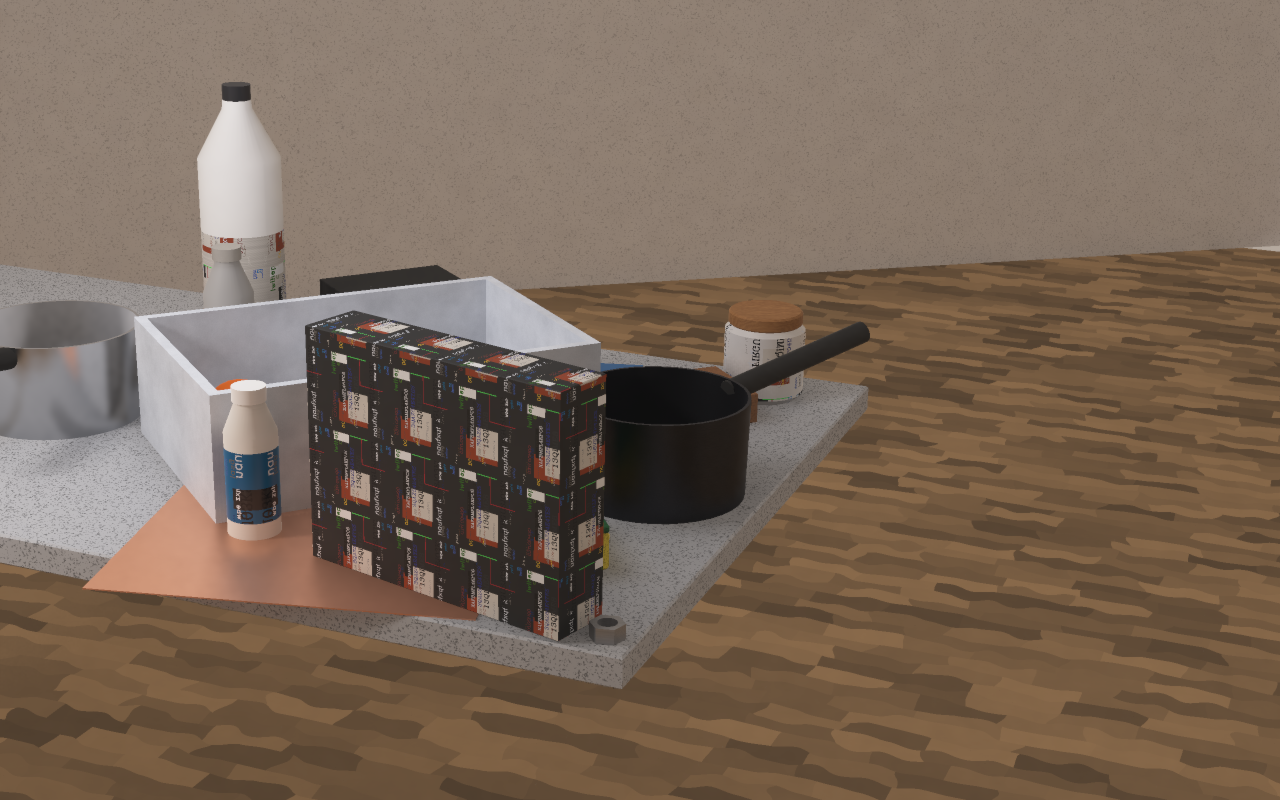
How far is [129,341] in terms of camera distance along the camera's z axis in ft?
6.399

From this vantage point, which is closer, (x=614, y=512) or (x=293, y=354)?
(x=614, y=512)

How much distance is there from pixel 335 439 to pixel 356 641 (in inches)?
65.27

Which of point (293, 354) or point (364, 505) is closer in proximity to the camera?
point (364, 505)

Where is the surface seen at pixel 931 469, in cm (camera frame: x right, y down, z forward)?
(60.1, 14.3, 402.8)

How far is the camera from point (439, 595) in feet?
5.210

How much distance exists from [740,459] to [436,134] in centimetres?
339.7

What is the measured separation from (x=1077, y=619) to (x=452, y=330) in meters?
1.668

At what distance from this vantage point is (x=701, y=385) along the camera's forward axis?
1.873 m

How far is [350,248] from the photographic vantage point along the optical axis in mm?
5072

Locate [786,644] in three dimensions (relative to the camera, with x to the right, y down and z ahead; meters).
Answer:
(0.243, 0.406, 3.242)

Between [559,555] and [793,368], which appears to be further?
[793,368]

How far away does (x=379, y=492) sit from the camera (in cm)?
159.9

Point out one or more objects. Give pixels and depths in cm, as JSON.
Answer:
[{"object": "box", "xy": [458, 470], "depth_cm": 153.9}, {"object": "nut", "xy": [607, 630], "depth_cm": 151.7}]

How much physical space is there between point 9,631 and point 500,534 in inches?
76.88

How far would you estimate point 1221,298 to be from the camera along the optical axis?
5310mm

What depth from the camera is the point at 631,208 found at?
5.256m

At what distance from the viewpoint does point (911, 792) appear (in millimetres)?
2798
